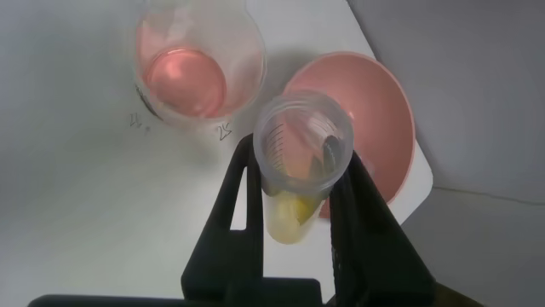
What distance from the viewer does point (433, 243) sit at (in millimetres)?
506

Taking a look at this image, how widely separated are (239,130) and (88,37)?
150mm

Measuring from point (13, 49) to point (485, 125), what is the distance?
0.430 m

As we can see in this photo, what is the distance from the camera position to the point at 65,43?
22.3 cm

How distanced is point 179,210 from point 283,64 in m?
0.182

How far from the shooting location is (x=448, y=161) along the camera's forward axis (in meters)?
0.355

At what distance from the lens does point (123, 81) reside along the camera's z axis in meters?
0.240

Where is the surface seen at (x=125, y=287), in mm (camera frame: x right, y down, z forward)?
(-130, 117, 246)

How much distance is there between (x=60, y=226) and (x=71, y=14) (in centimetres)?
17.4

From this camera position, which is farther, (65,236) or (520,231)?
(520,231)

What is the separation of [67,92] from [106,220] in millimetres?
111

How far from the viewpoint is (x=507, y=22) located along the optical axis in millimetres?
216

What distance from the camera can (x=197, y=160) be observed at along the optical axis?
0.265 meters

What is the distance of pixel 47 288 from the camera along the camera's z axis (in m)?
0.224

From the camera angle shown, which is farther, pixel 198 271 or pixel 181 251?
pixel 181 251

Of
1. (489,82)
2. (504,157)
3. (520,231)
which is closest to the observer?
(489,82)

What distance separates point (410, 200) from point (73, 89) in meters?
0.399

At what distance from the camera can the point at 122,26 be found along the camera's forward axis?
9.37 inches

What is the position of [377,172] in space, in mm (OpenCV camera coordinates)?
(110, 17, 284)

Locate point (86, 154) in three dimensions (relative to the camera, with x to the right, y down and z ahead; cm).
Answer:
(-15.5, -0.2, 23.1)

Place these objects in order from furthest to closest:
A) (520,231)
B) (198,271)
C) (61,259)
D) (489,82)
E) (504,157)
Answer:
(520,231)
(504,157)
(489,82)
(61,259)
(198,271)

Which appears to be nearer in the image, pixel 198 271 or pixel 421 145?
pixel 198 271

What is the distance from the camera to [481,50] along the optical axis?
0.796 ft
